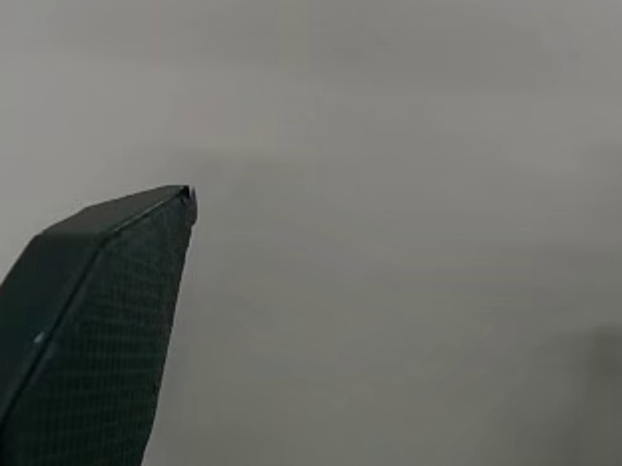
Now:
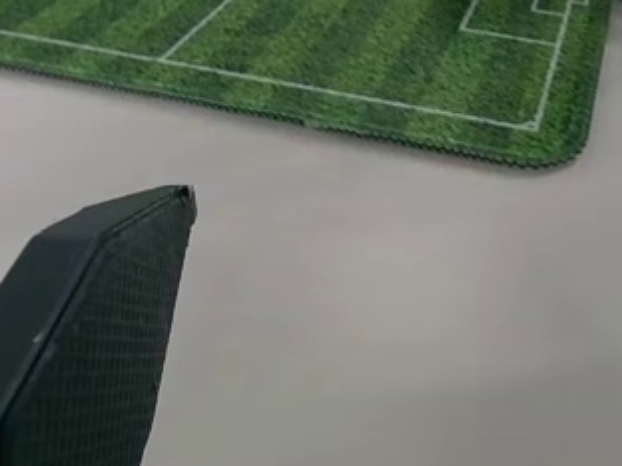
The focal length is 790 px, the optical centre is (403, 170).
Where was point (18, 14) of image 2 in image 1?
out of view
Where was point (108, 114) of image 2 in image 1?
out of view
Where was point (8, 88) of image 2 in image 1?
out of view
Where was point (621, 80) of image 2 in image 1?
out of view
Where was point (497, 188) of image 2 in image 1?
out of view
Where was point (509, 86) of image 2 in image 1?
out of view
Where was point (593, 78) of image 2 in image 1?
out of view
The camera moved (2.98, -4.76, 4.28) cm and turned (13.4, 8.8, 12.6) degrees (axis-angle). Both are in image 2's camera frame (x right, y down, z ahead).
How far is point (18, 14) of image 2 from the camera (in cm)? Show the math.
In image 1: out of view, so can't triangulate
Estimated depth ~ 24.2 cm
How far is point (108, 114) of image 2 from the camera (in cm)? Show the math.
In image 1: out of view, so can't triangulate
Estimated depth ~ 20.7 cm
